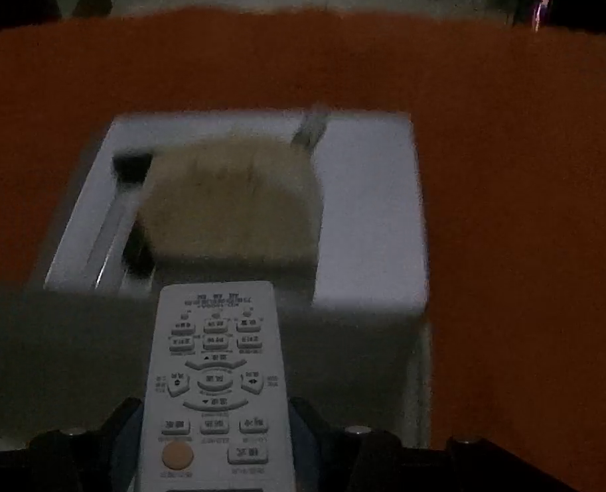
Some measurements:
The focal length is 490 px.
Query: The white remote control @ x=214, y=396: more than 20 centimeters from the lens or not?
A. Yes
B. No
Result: B.
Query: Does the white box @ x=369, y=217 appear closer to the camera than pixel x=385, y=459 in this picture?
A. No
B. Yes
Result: A.
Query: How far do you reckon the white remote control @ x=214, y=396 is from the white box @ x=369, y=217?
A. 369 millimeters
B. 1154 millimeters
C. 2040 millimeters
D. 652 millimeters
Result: A.
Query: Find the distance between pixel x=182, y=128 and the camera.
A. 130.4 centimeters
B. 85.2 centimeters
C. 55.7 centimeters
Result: C.
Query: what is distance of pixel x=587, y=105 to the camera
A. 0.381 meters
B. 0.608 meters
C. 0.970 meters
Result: B.
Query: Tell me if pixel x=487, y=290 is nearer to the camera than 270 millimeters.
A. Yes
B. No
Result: B.
